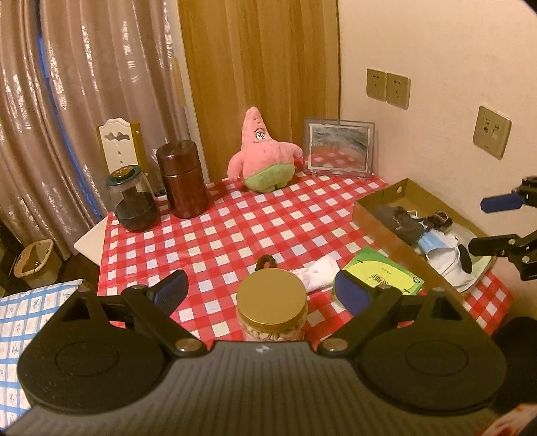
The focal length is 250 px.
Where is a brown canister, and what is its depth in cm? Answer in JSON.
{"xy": [178, 159], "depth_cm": 58.0}
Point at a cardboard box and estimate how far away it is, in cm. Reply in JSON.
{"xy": [407, 194], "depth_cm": 62.4}
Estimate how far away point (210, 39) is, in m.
0.553
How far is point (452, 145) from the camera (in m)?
0.445
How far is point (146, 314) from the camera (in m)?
0.073
